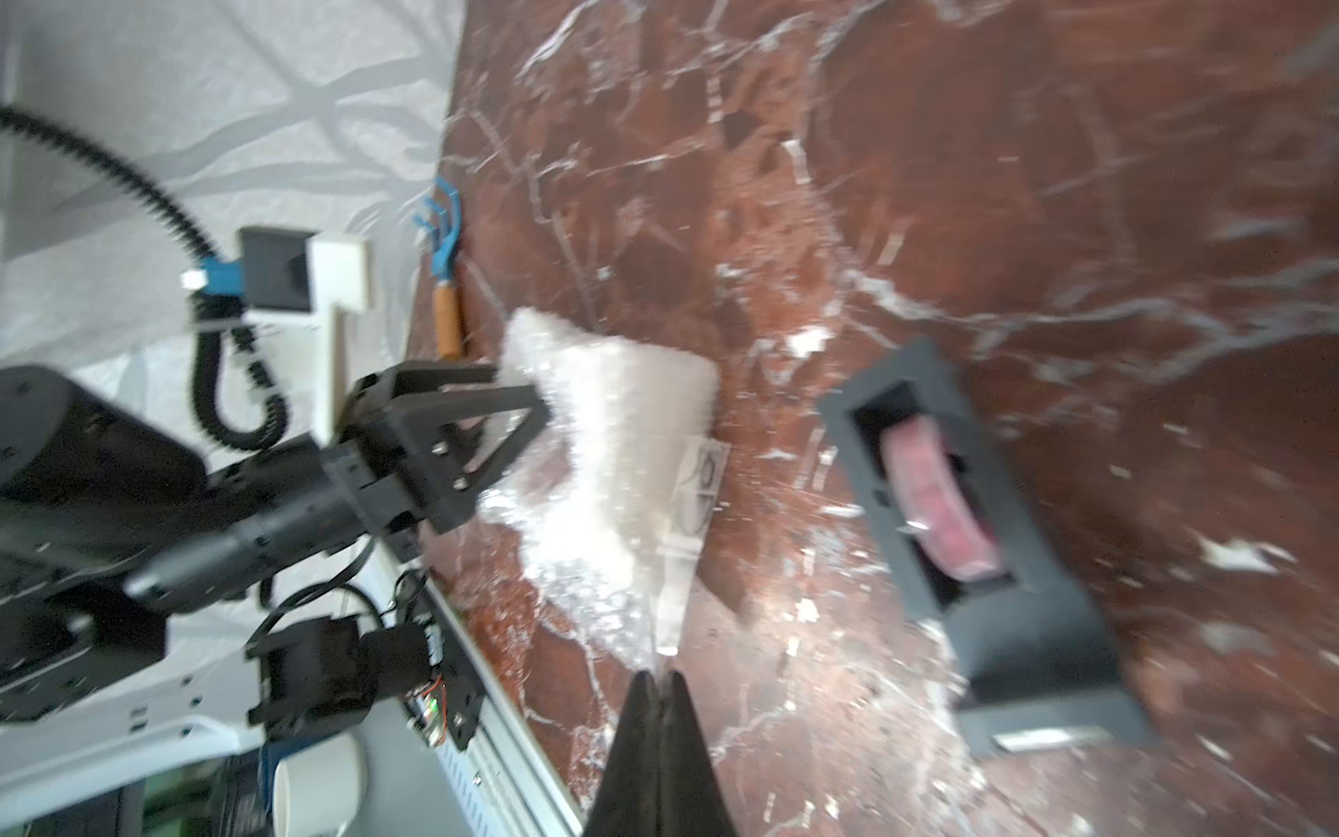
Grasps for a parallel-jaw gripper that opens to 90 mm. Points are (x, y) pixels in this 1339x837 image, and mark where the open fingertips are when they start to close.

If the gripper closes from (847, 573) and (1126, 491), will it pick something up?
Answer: Yes

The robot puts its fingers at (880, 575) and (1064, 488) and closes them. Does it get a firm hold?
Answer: Yes

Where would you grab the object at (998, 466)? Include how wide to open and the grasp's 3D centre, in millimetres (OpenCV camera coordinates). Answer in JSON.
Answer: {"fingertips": [[865, 559], [1078, 490]], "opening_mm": 66, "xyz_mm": [101, 34, 156]}

